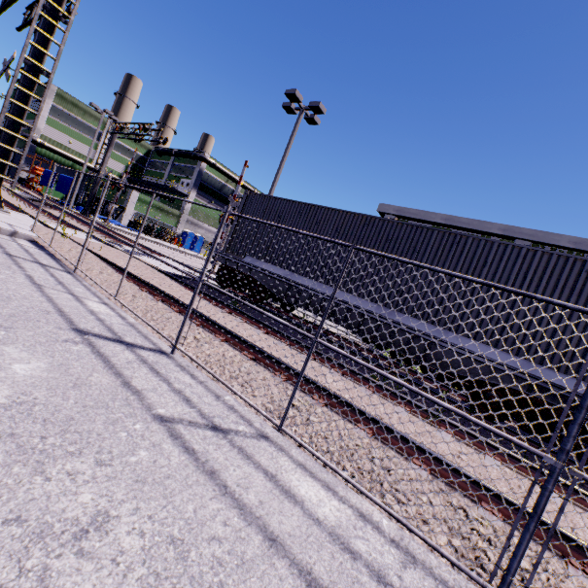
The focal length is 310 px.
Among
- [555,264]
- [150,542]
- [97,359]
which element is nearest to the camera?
[150,542]

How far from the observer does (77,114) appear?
48.1m

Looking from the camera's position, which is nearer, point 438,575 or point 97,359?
point 438,575

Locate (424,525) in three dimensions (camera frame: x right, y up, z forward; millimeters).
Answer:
(1130, -2004, 2677)

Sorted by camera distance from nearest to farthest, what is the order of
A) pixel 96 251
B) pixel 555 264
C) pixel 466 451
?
pixel 466 451, pixel 555 264, pixel 96 251

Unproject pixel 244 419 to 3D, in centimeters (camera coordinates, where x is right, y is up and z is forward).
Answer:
(-55, -140, 347)

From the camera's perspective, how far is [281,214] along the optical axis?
1112 centimetres

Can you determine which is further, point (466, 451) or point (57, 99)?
point (57, 99)

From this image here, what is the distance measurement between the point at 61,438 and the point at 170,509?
37.6 inches

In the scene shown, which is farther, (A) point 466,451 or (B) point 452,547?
(A) point 466,451

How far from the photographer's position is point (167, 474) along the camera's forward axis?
7.41 feet

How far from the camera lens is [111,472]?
209 centimetres

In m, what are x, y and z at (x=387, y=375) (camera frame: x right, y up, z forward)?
(0.83, -0.73, 2.76)

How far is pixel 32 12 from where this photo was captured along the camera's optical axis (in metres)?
13.9

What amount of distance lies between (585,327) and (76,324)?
8950 millimetres

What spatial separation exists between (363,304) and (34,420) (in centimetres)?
742

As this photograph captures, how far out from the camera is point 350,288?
908 cm

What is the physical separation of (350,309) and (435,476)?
221 inches

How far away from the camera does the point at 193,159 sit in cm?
4826

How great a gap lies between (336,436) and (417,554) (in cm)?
133

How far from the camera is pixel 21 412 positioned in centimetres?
232

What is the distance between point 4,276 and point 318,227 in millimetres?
7693

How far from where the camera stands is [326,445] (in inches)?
133
